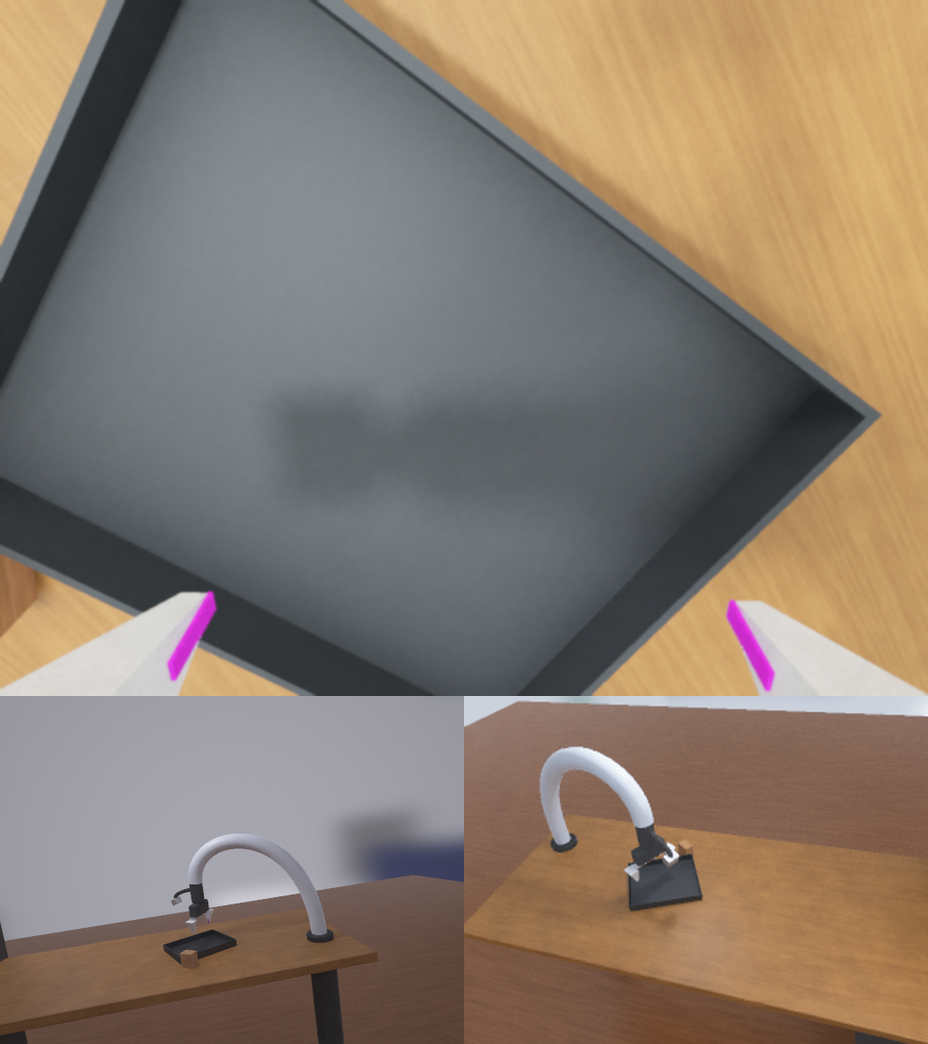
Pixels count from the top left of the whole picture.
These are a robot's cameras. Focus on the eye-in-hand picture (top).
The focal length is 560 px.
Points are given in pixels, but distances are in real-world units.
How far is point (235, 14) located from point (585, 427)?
148mm

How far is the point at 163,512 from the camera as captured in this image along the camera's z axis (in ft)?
0.609

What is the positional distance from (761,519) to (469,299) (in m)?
0.106

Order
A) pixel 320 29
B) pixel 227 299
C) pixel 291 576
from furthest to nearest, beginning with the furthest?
pixel 291 576 → pixel 227 299 → pixel 320 29

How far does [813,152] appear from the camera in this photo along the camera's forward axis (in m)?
0.153

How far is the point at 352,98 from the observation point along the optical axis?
0.475 feet

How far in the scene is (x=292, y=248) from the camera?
0.157m

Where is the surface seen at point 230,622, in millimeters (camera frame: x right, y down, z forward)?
(-78, 91, 187)

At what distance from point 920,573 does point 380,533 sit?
0.630ft

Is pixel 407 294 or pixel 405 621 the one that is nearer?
pixel 407 294

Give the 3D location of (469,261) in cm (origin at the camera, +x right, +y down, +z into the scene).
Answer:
(0.2, -2.5, 15.9)

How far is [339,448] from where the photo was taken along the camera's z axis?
178mm

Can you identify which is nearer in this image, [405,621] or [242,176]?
[242,176]

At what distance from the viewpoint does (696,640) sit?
0.689 feet

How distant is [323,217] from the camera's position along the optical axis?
6.09 inches

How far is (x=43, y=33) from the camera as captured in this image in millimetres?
142

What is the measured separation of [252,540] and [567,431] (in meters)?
0.111

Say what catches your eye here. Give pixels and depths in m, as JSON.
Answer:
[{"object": "tray", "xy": [370, 370], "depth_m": 0.170}]
